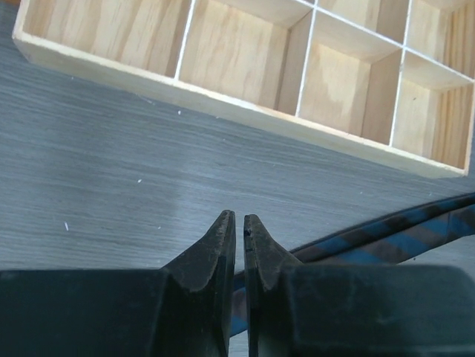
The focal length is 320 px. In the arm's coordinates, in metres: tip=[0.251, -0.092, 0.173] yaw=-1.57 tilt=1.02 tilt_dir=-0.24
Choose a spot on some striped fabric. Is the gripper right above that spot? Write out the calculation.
Striped fabric: pixel (386, 241)
Going straight down, the gripper lands at: (180, 215)
Error right in the image ≈ 0.228 m
Error up in the image ≈ -0.031 m
Image right, in the arm's axes = (cos(yaw), sin(yaw)) = (cos(-1.57), sin(-1.57)) = (0.001, -1.000)
Image up, in the arm's axes = (-sin(yaw), cos(yaw)) = (1.000, 0.001)
Move = error right · image right + error up · image up = 0.228 · (0.001, -1.000) + (-0.031) · (1.000, 0.001) = (-0.031, -0.228) m
New position = tip + move = (0.251, -0.092) + (-0.031, -0.228) = (0.220, -0.320) m
Distance to move = √((-0.031)² + (-0.228)²) = 0.230 m
Lined up (within 0.02 m)? 0.230 ≥ 0.02, so no
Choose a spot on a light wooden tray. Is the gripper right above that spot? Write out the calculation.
Light wooden tray: pixel (346, 74)
Going straight down, the gripper lands at: (180, 215)
Error right in the image ≈ 0.182 m
Error up in the image ≈ 0.156 m
Image right, in the arm's axes = (cos(yaw), sin(yaw)) = (cos(-1.57), sin(-1.57)) = (0.001, -1.000)
Image up, in the arm's axes = (-sin(yaw), cos(yaw)) = (1.000, 0.001)
Move = error right · image right + error up · image up = 0.182 · (0.001, -1.000) + 0.156 · (1.000, 0.001) = (0.156, -0.182) m
New position = tip + move = (0.251, -0.092) + (0.156, -0.182) = (0.407, -0.274) m
Distance to move = √(0.156² + (-0.182)²) = 0.240 m
Lined up (within 0.02 m)? 0.240 ≥ 0.02, so no
